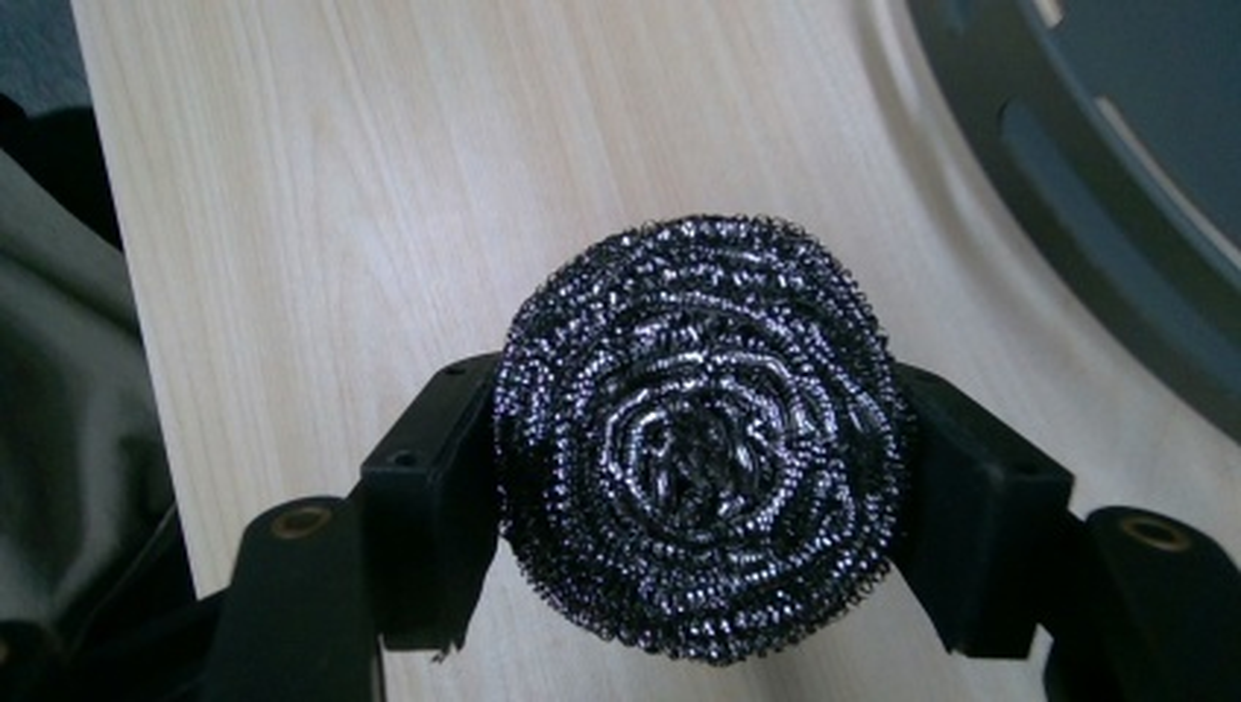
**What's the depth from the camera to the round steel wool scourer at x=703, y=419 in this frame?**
6.5 centimetres

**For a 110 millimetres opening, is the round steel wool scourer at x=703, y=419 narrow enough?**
Yes

